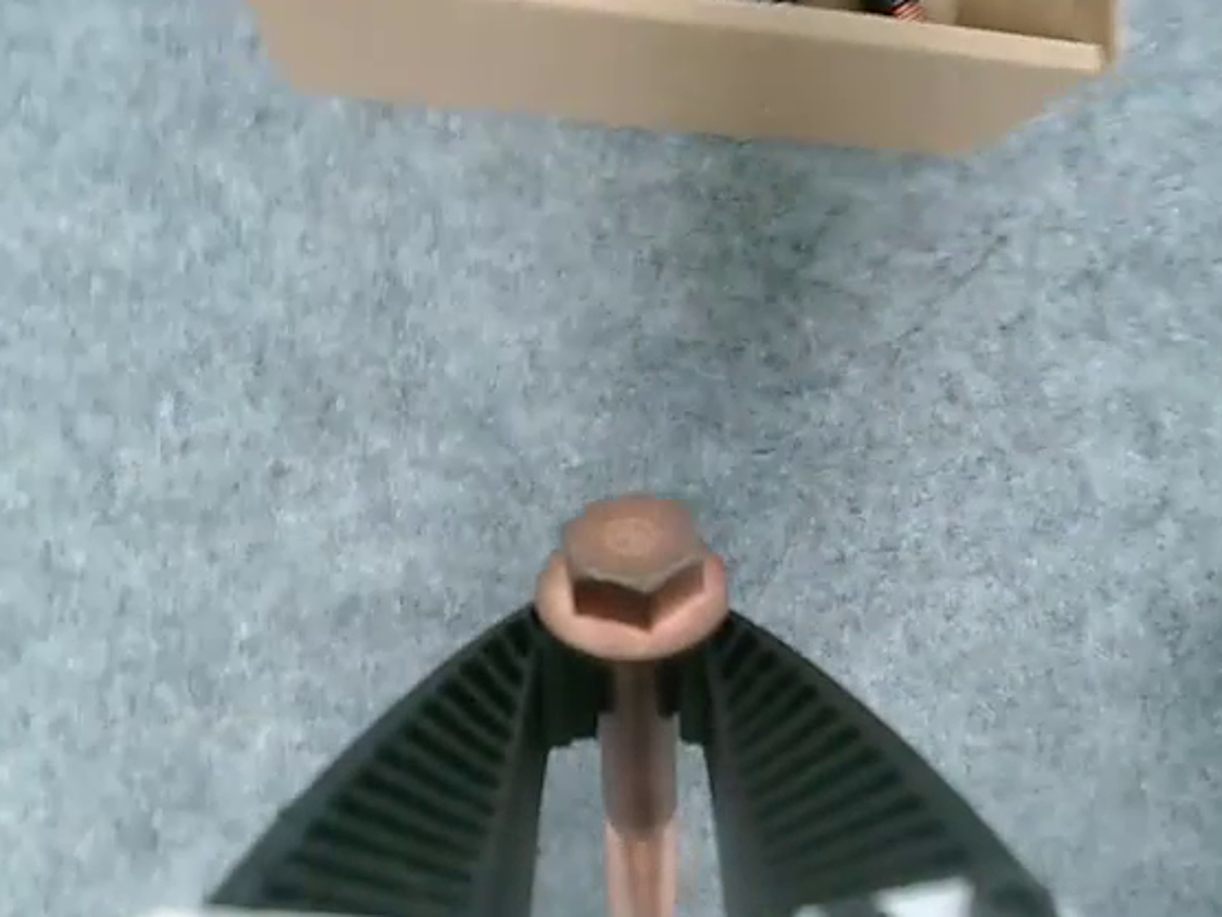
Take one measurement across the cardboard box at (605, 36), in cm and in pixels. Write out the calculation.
Actual span ~ 19.3 cm
Edges: (262, 36), (1115, 36)
Span in pixels = 1115 - 262 = 853 px
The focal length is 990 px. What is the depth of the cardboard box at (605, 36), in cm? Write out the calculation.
Distance = focal length * actual span / span in pixels = 990 * 19.3 / 853 = 22.4 cm
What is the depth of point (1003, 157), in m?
0.297
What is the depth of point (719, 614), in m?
0.121
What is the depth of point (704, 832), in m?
0.271
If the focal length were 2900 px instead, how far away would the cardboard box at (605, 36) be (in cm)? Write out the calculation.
Distance = focal length * actual span / span in pixels = 2900 * 19.3 / 853 = 65.6 cm
